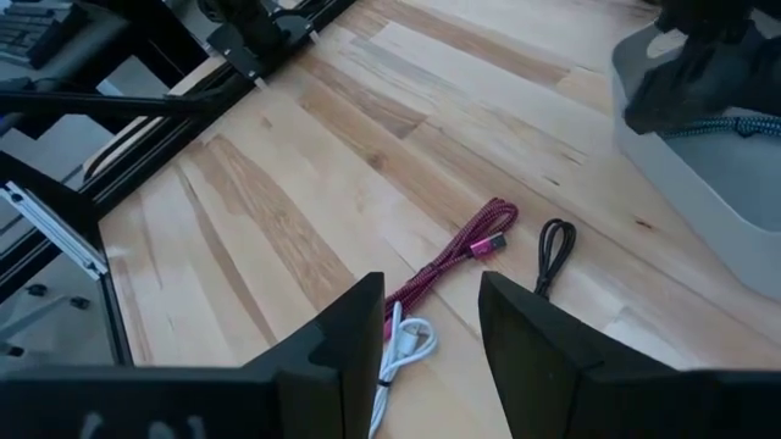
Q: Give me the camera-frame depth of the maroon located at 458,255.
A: About 32.7 cm.
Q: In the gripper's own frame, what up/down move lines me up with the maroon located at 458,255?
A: 8.6 cm down.
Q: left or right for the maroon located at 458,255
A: Right.
